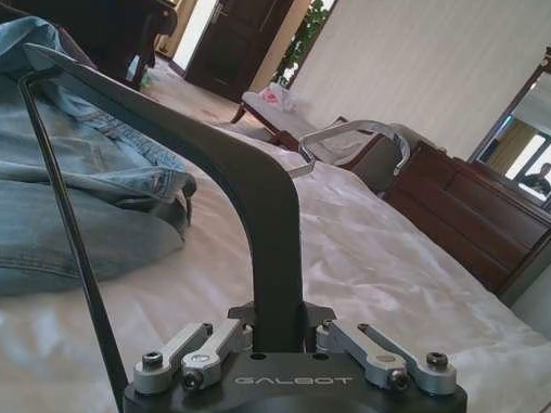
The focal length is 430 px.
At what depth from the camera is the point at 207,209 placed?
904mm

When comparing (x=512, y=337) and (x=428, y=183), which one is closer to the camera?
(x=512, y=337)

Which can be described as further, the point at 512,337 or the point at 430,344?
the point at 512,337

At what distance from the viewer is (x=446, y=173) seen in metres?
3.22

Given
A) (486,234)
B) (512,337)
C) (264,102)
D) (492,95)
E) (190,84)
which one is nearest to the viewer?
(512,337)

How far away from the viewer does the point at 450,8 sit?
3886 millimetres

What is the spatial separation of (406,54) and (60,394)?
4.33 metres

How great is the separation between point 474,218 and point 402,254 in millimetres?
1938

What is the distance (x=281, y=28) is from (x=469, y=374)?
18.181 ft

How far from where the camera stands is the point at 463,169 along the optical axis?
313.6 cm

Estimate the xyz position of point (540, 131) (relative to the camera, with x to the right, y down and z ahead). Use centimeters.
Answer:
(197.0, -55.6, 323.0)

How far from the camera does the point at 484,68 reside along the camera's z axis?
11.848ft

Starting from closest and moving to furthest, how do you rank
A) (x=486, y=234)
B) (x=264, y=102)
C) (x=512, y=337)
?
(x=512, y=337), (x=486, y=234), (x=264, y=102)

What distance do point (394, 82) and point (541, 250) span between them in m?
2.13

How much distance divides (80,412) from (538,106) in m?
3.72

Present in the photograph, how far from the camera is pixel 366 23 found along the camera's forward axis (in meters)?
4.49

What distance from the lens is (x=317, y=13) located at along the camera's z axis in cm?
584.7

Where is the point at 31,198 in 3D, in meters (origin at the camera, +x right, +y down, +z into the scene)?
(-0.306, -0.010, 0.519)

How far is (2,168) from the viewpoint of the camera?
0.53 metres

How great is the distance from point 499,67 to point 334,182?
8.659 feet

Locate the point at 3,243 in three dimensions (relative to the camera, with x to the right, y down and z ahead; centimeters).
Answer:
(-30.0, 4.1, 45.2)

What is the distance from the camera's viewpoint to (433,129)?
3.84 meters

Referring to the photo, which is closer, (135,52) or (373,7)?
(135,52)
